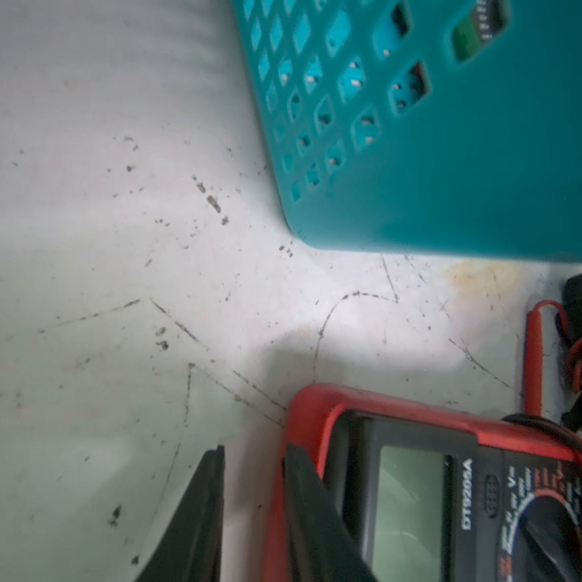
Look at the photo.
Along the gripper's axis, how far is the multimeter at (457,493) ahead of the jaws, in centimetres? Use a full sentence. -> The axial distance from the jaws to the multimeter at (457,493) is 0.5 cm.
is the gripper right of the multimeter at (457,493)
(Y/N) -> N.
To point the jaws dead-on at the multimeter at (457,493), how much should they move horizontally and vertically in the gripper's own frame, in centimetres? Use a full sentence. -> Aligning the claw with the multimeter at (457,493) in gripper coordinates takes 6.7 cm to the right and 2.0 cm down.
